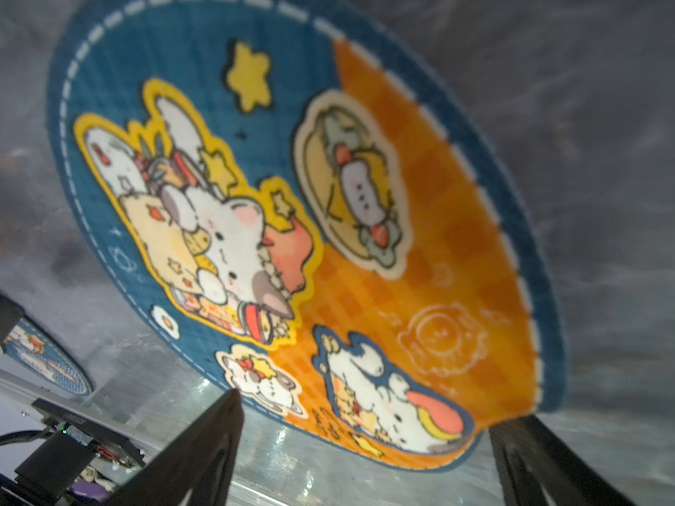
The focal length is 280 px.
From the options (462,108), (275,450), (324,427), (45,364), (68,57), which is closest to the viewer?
(462,108)

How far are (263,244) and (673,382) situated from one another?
113 mm

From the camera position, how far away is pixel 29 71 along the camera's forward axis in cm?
8.4

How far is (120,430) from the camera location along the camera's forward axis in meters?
0.353

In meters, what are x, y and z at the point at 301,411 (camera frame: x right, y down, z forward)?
(-0.016, 0.070, 0.137)

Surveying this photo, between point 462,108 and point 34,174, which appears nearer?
point 462,108

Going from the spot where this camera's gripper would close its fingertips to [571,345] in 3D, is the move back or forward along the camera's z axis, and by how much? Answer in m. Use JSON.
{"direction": "back", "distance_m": 0.026}

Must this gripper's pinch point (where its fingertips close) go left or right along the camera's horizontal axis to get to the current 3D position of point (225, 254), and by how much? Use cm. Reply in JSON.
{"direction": "left", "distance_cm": 4.5}

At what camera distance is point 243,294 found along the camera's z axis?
0.340ft

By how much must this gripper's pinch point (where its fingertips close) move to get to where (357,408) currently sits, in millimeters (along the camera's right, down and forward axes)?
(-1, 9, 18)

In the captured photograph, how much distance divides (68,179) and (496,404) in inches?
6.26

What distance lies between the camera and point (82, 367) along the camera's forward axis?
24.5cm

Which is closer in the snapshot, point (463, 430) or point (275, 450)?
point (463, 430)

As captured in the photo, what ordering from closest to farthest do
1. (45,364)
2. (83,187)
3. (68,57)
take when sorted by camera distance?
(68,57)
(83,187)
(45,364)

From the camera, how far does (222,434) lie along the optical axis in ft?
0.297

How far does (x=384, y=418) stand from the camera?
0.110 meters

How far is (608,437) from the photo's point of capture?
3.20 inches

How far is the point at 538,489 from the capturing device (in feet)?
0.245

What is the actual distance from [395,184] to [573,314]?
5.3 cm

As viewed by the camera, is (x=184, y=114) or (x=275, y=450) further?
(x=275, y=450)

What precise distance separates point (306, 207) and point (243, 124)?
22 millimetres

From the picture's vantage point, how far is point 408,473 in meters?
0.143

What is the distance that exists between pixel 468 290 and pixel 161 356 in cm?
17.5

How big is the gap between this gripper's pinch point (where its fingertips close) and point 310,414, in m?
0.049

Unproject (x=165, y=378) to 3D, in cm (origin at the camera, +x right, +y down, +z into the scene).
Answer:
(-10.7, 7.3, 18.9)

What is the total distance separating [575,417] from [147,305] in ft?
0.562

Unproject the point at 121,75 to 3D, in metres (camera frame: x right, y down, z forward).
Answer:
(-0.051, -0.040, 0.072)
